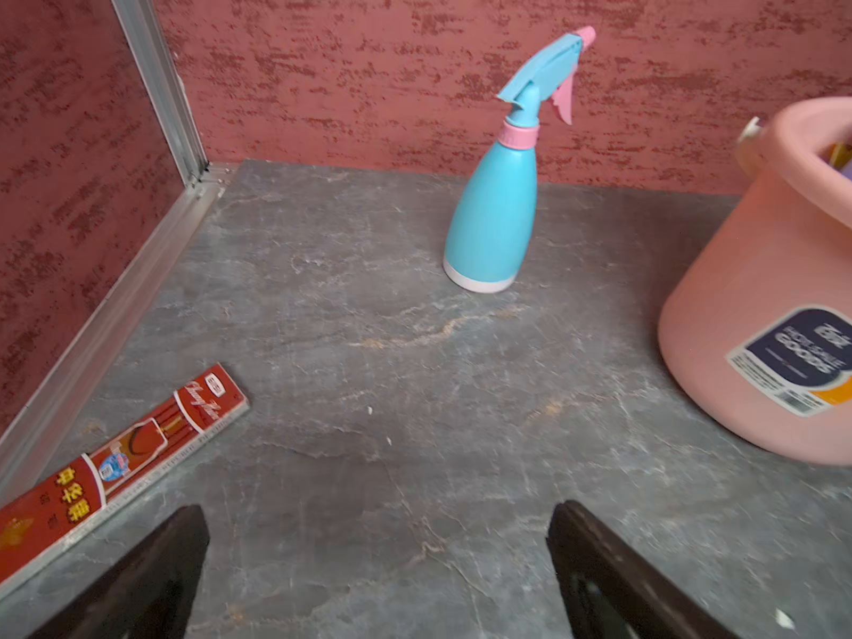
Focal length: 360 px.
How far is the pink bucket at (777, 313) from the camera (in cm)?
24.0
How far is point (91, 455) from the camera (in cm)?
26.0
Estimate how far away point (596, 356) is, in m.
0.341
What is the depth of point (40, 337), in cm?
36.1
